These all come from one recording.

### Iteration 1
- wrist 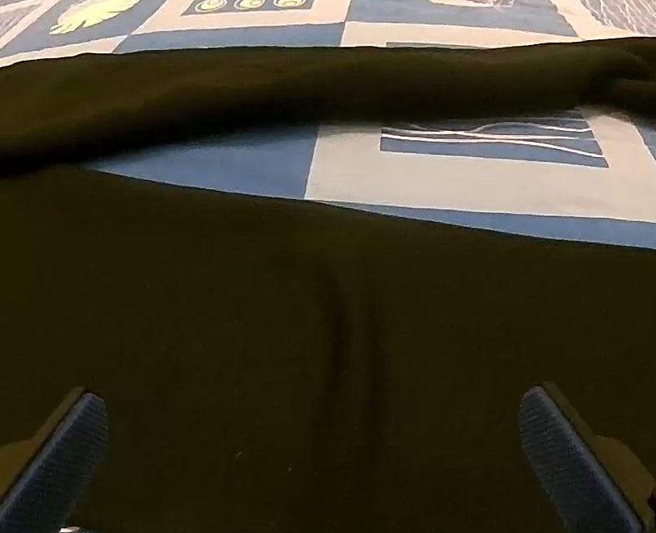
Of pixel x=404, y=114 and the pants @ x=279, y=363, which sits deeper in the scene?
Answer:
pixel x=404, y=114
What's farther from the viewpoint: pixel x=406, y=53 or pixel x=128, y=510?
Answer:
pixel x=406, y=53
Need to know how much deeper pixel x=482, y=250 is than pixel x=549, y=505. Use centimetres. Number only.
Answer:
8.1
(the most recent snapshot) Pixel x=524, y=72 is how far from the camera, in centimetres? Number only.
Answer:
30.7

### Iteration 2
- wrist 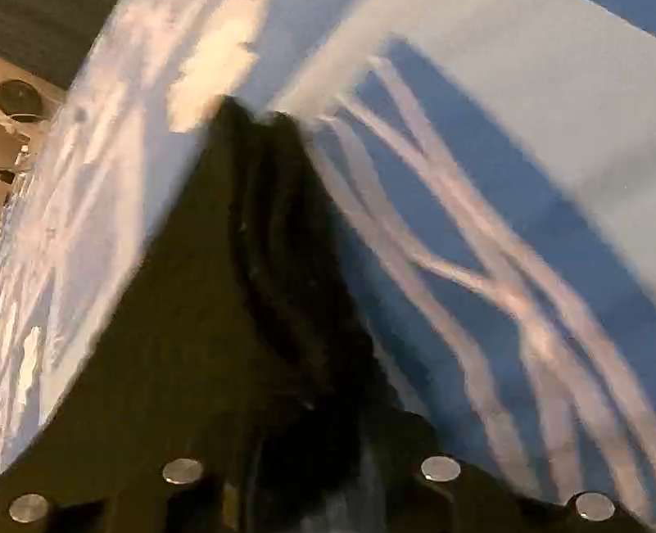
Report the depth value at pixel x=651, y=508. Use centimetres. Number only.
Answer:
7.0
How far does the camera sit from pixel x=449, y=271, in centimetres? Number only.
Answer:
12.7
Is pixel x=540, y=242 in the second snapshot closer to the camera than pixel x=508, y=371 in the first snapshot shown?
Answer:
Yes

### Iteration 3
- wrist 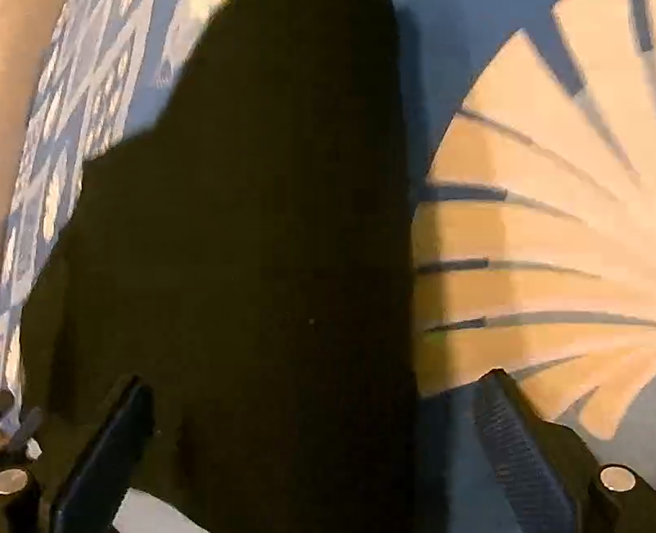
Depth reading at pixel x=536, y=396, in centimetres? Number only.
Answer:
10.5
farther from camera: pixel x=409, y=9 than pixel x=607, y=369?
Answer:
Yes
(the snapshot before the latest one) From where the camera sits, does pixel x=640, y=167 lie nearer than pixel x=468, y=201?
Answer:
Yes
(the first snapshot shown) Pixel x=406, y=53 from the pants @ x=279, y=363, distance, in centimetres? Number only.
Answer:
23.0
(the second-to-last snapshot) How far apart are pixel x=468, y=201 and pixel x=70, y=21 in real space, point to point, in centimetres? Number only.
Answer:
322.2
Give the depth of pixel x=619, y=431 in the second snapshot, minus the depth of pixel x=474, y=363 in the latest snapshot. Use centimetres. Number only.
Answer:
-3.9
